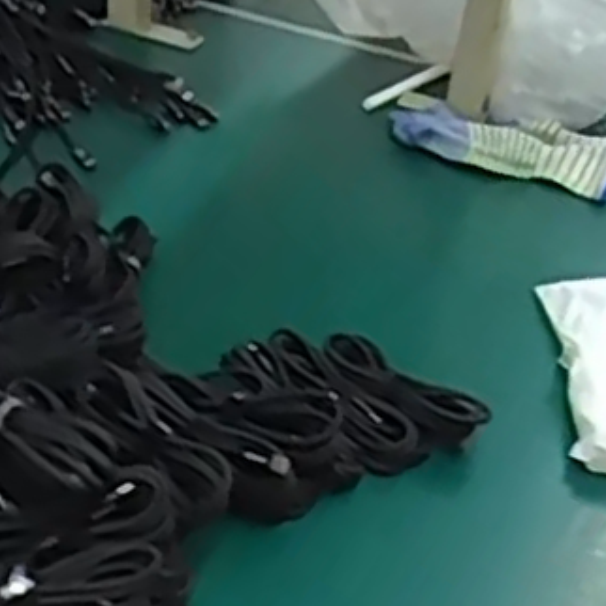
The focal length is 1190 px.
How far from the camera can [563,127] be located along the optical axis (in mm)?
1021

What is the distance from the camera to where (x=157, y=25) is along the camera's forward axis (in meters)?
1.14

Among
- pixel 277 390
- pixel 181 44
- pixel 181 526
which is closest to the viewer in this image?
pixel 181 526

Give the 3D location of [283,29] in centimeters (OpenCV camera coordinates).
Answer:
(-2.0, -27.2, 117.9)

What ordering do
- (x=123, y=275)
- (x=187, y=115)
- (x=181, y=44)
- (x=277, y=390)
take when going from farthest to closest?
1. (x=181, y=44)
2. (x=187, y=115)
3. (x=123, y=275)
4. (x=277, y=390)

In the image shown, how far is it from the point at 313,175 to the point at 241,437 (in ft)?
1.39

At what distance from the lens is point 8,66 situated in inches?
38.99

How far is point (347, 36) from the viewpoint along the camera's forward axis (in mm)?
1125

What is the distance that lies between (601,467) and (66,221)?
36.5cm

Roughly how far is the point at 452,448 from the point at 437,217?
0.35m

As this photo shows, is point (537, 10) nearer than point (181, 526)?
No

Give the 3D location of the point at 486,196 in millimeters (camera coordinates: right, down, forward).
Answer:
(152, -88, 992)

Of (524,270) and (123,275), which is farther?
(524,270)

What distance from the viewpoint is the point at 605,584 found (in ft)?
2.06

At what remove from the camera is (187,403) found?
0.64 meters

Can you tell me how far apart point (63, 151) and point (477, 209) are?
1.126 feet

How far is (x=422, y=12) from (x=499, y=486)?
19.46 inches

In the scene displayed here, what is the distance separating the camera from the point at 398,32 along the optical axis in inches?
42.27

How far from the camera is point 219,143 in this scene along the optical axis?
99.1cm

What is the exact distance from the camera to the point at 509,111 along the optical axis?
3.503 feet

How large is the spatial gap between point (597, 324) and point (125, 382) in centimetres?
31.9

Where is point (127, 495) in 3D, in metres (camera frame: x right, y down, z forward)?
(-0.079, 0.086, 0.532)

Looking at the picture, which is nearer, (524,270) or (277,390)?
(277,390)
